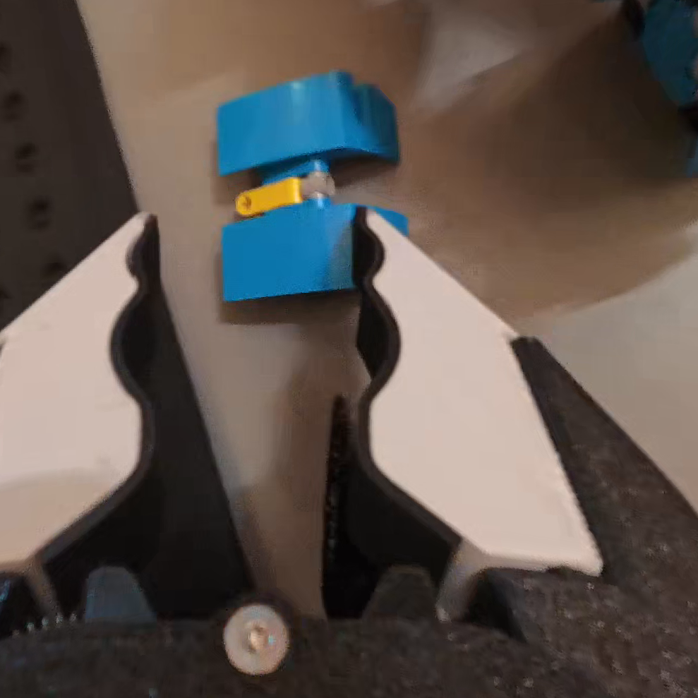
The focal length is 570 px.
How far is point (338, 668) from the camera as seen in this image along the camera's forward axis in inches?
2.13

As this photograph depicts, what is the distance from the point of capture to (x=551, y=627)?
0.209 feet

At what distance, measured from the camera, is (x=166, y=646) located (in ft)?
0.17

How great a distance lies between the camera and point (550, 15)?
0.17m

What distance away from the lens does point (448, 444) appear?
0.262ft

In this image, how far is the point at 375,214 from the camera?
0.13 m

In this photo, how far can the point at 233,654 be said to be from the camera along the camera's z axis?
2.13 inches
